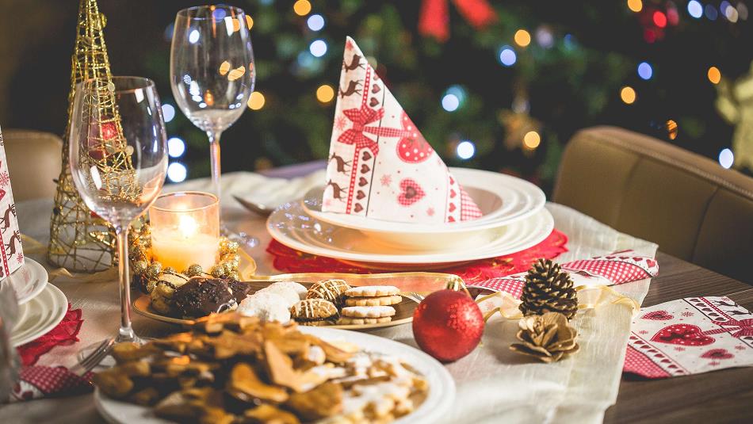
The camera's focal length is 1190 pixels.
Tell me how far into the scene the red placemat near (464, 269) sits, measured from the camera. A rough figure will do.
113 cm
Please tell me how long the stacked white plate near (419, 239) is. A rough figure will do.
27 cm
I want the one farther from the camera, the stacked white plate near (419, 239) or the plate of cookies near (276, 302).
the stacked white plate
